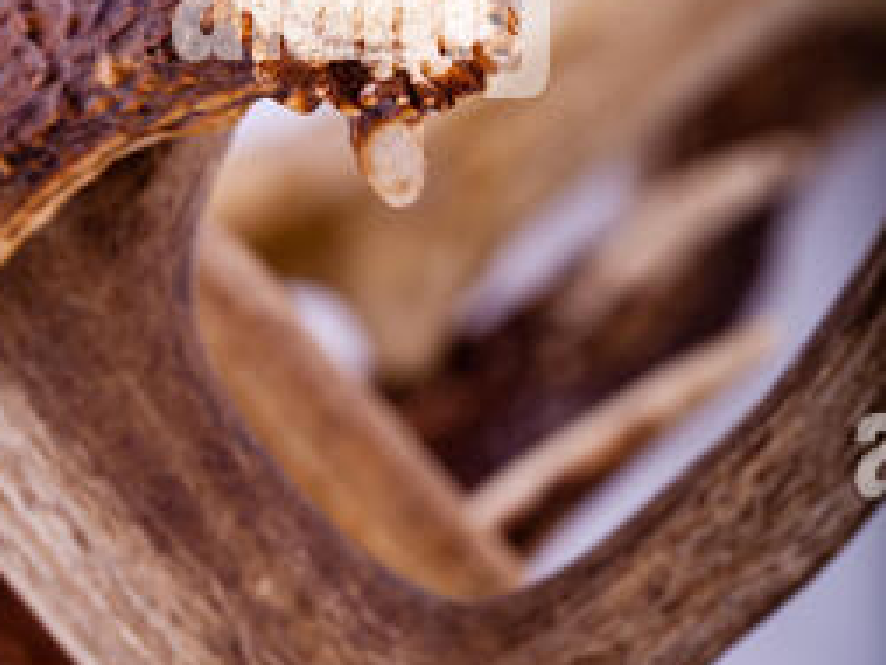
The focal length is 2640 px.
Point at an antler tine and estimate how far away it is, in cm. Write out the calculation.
Location: (614, 435)
Edges: (478, 523), (779, 327)
Span in pixels = √((779 − 478)² + (523 − 327)²) = 359 px
Physical span ≈ 6.9 cm
Distance from the camera = focal length × physical span / span in pixels = 2640 × 6.9 / 359 = 50.7 cm
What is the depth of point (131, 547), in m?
0.373
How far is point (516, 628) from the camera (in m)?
0.390
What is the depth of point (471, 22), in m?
0.322
